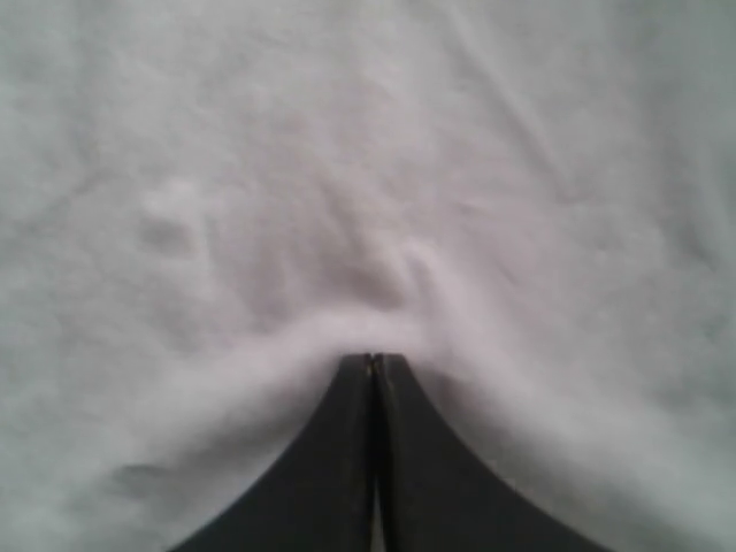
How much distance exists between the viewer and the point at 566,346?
13.0 cm

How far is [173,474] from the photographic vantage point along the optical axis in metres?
0.110

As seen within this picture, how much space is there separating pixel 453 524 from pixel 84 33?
0.123 meters

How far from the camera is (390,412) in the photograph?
0.092 meters

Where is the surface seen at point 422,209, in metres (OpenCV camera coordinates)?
(0.013, -0.009, 0.131)

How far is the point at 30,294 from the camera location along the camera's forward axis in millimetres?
112

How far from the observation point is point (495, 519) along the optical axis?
0.209 ft

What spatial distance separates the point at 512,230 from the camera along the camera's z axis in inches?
5.28

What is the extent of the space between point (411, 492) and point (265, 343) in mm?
56

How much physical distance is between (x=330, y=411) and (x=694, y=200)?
0.110m

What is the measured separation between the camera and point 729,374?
0.447 feet

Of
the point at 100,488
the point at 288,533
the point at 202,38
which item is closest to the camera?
the point at 288,533

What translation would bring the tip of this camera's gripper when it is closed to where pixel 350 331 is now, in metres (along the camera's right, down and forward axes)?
(-0.005, -0.014, 0.002)

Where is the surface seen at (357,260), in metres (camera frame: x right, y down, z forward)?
(-0.002, 0.002, 0.125)

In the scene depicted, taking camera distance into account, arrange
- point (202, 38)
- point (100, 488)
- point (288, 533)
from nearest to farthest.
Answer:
point (288, 533), point (100, 488), point (202, 38)

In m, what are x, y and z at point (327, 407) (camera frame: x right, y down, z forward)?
(-0.006, 0.026, 0.094)

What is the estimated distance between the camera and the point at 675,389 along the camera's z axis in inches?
5.23

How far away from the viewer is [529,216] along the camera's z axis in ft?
0.446

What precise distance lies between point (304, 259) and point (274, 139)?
28mm

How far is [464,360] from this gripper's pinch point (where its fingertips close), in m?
0.022

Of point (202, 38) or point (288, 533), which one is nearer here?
point (288, 533)

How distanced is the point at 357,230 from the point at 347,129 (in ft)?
0.080

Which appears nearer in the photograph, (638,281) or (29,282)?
(29,282)

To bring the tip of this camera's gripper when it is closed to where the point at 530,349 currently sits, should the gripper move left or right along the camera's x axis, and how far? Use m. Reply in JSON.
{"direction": "right", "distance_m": 0.035}

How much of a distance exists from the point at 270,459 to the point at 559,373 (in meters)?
0.066

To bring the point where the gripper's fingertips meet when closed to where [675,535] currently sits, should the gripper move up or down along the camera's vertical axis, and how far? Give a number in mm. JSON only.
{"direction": "down", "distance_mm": 30}

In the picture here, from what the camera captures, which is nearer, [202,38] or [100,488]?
[100,488]
